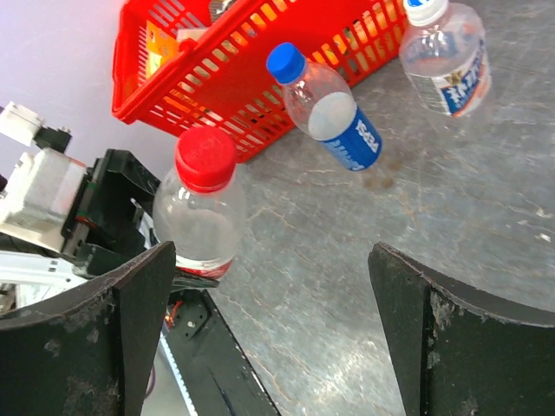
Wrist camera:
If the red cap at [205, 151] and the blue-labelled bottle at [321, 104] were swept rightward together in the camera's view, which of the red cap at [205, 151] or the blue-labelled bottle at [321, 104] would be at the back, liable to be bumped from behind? the red cap
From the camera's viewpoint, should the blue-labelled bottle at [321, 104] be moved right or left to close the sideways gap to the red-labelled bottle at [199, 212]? left
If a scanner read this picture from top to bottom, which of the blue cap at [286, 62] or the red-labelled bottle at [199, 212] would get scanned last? the red-labelled bottle
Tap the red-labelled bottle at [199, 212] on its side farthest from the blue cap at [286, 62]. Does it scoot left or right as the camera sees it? right
